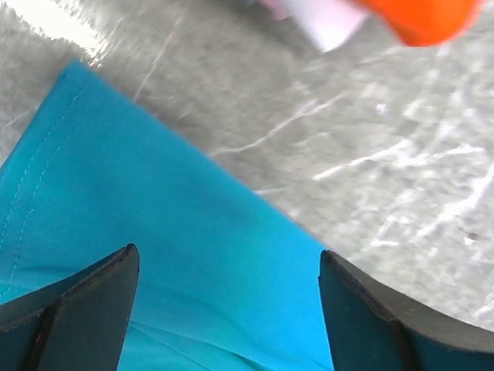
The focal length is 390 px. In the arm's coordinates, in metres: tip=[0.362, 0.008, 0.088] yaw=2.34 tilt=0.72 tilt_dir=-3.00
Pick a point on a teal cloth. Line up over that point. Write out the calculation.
Teal cloth: pixel (175, 296)
Going straight down, the gripper lands at: (171, 205)
Error right in the image: about 0.000 m
Error up in the image: about -0.057 m
Image right, in the arm's axes = (cos(yaw), sin(yaw)) = (cos(2.34), sin(2.34)) = (-0.696, 0.718)
Image up, in the arm's axes = (-sin(yaw), cos(yaw)) = (-0.718, -0.696)
Move = error right * image right + error up * image up = 0.000 * (-0.696, 0.718) + (-0.057) * (-0.718, -0.696) = (0.041, 0.040) m
Target = tip + move = (0.362, 0.008) + (0.041, 0.040) = (0.403, 0.048) m
Length of the move = sqrt(0.041^2 + 0.040^2) = 0.057 m
Lined up already (within 0.02 m)? 0.057 >= 0.02, so no
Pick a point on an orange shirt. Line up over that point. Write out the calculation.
Orange shirt: pixel (412, 4)
Going straight down, the gripper lands at: (171, 205)
Error right in the image: about 0.074 m
Error up in the image: about 0.094 m
Image right, in the arm's axes = (cos(yaw), sin(yaw)) = (cos(2.34), sin(2.34)) = (-0.696, 0.718)
Image up, in the arm's axes = (-sin(yaw), cos(yaw)) = (-0.718, -0.696)
Move = error right * image right + error up * image up = 0.074 * (-0.696, 0.718) + 0.094 * (-0.718, -0.696) = (-0.119, -0.012) m
Target = tip + move = (0.362, 0.008) + (-0.119, -0.012) = (0.243, -0.004) m
Length of the move = sqrt((-0.119)^2 + (-0.012)^2) = 0.120 m
Lined up already (within 0.02 m)? 0.120 >= 0.02, so no
